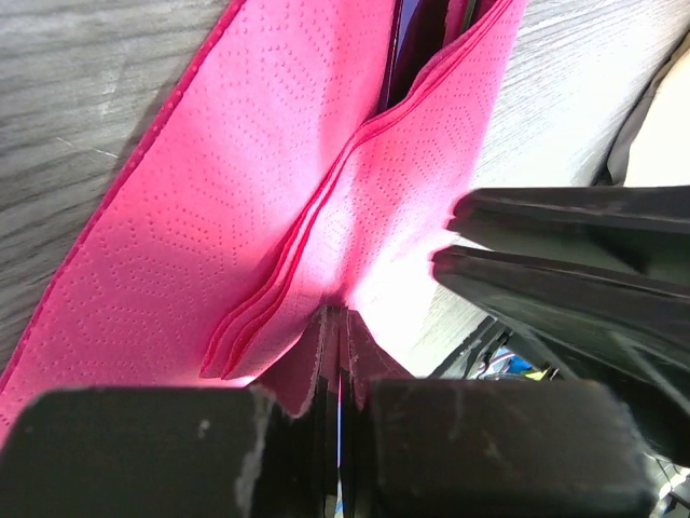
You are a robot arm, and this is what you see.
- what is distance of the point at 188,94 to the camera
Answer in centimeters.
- Estimated at 7.0 cm.
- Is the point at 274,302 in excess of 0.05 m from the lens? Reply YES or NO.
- YES
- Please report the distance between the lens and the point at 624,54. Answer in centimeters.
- Estimated at 26.9 cm.
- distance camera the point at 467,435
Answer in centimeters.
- I'd estimate 3.1 cm.
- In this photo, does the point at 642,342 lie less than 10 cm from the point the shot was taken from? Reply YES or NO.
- YES
